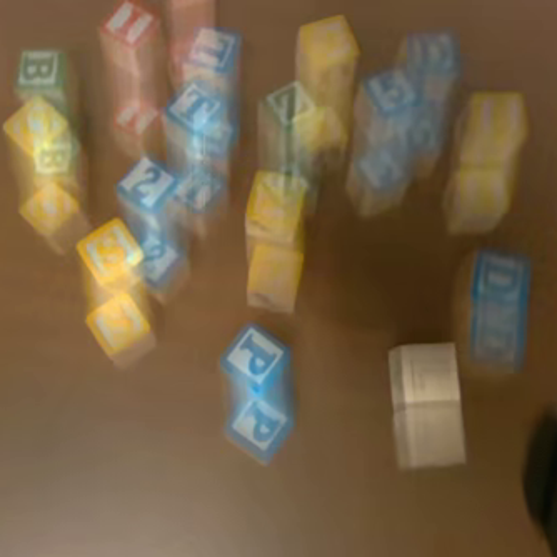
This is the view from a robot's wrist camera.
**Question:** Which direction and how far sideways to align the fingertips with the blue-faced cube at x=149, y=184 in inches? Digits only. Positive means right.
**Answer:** -2.5

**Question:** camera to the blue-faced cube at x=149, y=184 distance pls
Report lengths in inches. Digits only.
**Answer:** 14.3

